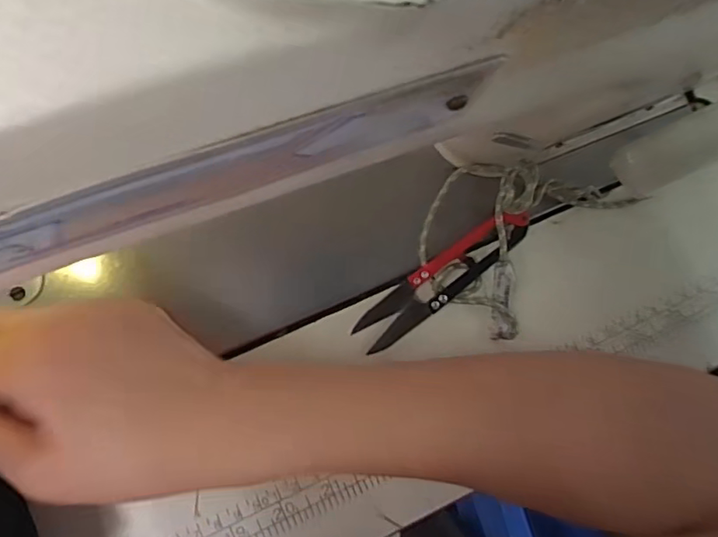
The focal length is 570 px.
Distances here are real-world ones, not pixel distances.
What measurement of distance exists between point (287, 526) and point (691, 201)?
0.864 feet

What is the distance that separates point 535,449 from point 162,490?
147 mm

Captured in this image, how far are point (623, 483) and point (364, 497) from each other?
0.123 metres

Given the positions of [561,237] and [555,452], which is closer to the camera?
[555,452]

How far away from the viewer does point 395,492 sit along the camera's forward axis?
0.915ft

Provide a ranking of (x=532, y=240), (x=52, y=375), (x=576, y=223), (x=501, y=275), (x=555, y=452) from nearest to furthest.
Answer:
(x=52, y=375), (x=555, y=452), (x=501, y=275), (x=576, y=223), (x=532, y=240)

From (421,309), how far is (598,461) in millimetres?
108

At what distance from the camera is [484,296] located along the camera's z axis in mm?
302

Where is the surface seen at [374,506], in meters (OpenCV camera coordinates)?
(0.008, 0.118, 0.282)

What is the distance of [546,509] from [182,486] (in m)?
0.148

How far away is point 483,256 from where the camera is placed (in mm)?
301

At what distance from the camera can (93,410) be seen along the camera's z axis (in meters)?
0.207

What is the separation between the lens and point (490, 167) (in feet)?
0.971

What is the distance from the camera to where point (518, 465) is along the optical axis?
23.4 centimetres

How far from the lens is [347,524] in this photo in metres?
0.284

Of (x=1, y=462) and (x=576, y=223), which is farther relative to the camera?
(x=576, y=223)

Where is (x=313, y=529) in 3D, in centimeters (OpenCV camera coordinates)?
(-2.3, 13.0, 28.4)

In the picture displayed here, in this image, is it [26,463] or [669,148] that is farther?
[669,148]

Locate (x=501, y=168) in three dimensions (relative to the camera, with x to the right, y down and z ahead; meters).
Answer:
(0.072, -0.051, 0.289)

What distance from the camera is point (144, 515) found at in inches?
10.69

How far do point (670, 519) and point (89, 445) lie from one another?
21.7 centimetres

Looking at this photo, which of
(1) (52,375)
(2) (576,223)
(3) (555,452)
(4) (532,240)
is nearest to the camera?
(1) (52,375)

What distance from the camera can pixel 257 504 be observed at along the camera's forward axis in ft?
0.921
